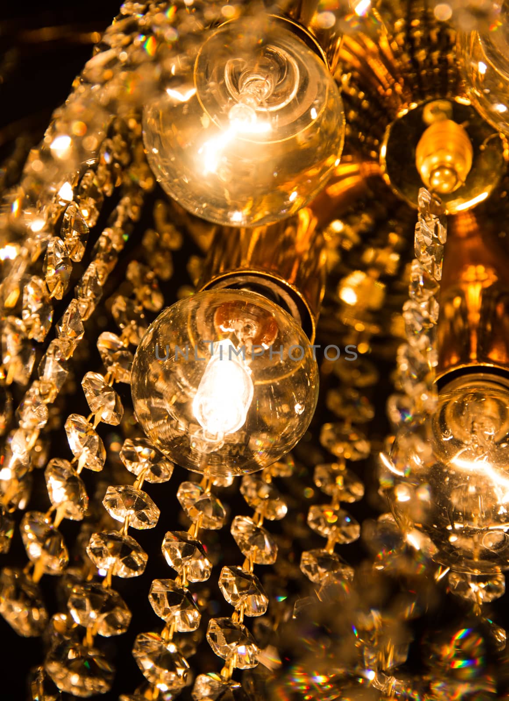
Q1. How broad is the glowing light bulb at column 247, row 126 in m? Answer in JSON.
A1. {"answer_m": 0.043}

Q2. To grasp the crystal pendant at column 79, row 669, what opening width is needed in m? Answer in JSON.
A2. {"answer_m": 0.015}

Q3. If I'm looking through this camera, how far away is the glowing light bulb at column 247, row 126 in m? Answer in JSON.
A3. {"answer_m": 0.218}

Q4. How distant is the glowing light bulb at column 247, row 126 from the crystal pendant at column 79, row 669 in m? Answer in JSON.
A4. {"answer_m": 0.121}

